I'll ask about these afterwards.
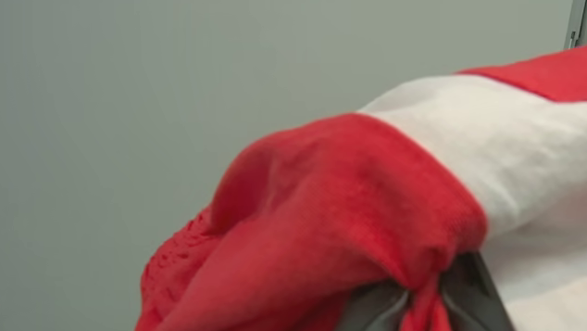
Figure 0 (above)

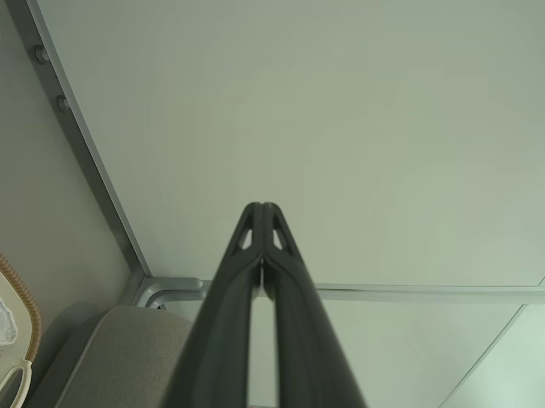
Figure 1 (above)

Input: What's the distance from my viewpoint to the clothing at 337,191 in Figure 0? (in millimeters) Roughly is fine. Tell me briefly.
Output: 79 millimeters.
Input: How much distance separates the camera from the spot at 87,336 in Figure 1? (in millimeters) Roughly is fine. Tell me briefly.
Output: The spot at 87,336 in Figure 1 sits about 585 millimeters away.
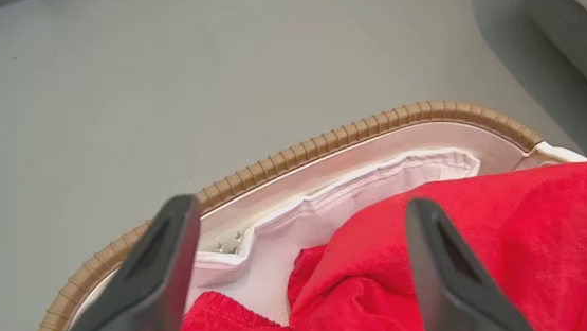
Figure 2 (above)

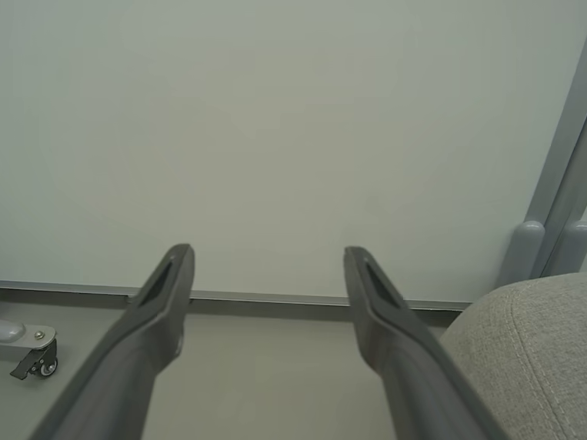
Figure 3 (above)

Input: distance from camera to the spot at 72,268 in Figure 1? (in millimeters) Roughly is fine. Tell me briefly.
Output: I'd say 661 millimeters.
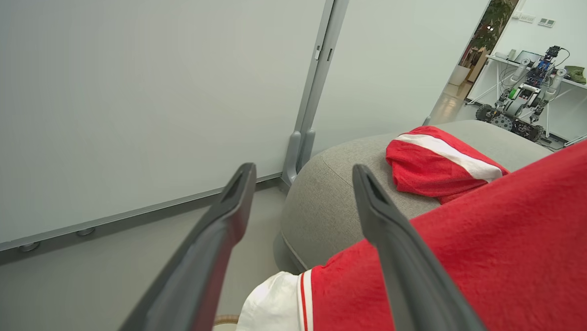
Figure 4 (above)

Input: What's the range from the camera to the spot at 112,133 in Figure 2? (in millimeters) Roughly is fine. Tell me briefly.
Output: Depth: 454 millimeters.
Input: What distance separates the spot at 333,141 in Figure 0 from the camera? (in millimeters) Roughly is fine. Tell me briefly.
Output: That's 84 millimeters.
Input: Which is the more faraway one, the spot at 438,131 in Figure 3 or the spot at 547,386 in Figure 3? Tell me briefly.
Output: The farther one is the spot at 438,131 in Figure 3.
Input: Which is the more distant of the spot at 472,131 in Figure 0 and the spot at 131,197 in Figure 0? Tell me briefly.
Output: The spot at 131,197 in Figure 0 is the more distant one.
